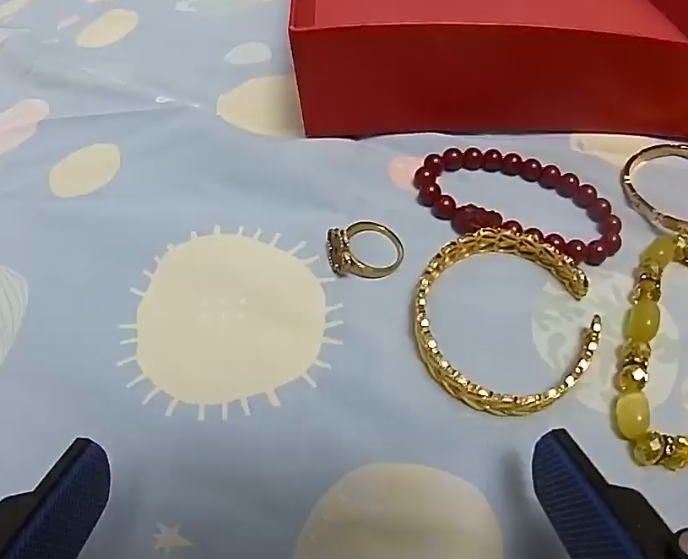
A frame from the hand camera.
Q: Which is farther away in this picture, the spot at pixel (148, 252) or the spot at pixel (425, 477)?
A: The spot at pixel (148, 252)
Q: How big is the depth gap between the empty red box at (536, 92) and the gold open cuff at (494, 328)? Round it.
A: 3 centimetres
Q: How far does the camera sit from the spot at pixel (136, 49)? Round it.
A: 26 centimetres
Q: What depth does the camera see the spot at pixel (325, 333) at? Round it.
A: 15 centimetres
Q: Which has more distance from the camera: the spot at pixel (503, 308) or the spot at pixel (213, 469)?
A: The spot at pixel (503, 308)
